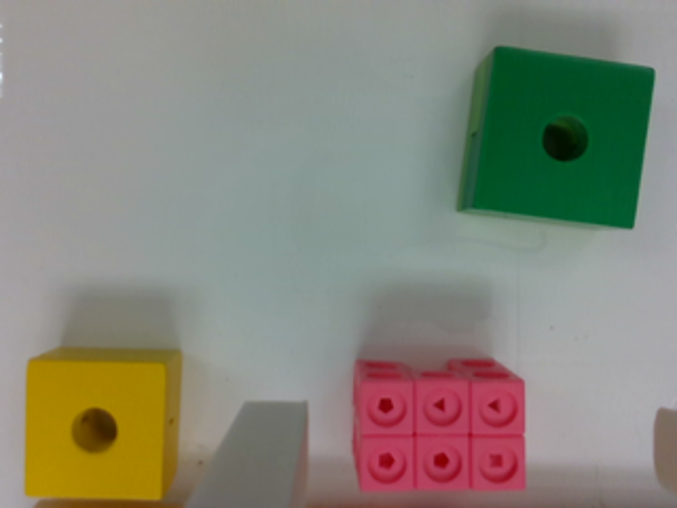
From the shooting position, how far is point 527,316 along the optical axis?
0.855 feet

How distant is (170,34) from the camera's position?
0.843ft

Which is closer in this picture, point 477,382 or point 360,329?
point 477,382

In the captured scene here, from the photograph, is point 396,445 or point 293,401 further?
point 293,401

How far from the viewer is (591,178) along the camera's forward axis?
0.233m

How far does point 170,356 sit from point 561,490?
0.163m

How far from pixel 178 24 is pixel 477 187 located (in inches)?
5.23

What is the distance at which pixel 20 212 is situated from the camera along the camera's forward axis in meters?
0.254

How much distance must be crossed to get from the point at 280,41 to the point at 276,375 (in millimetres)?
133

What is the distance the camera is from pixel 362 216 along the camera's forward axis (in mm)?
258

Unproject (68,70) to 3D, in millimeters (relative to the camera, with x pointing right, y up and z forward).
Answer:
(-106, 71, 255)

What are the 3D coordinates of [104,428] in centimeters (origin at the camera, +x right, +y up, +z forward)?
(-8.8, -6.5, 24.4)

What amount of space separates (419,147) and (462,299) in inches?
2.49

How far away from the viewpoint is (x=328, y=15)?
259 mm

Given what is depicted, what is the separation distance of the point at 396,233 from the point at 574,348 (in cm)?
8.5

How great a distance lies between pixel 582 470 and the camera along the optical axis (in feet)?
0.858

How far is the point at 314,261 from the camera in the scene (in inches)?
10.15

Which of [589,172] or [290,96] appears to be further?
[290,96]

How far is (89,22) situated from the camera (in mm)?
256

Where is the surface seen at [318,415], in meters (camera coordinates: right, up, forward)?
(-0.009, -0.065, 0.258)

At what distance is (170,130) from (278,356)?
9.9cm
